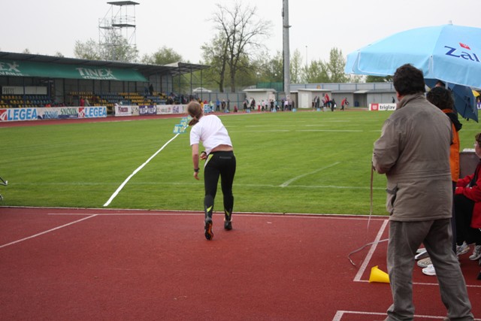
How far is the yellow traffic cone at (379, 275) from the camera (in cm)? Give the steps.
Edge pixels: (369, 278), (389, 278)
Physical size ≈ 20.9 cm
Size in the image = 389 - 369 = 20 px
Focal length ≈ 610 px
Distance from the camera = focal length * physical size / size in the image = 610 * 20.9 / 20 = 637.5 cm
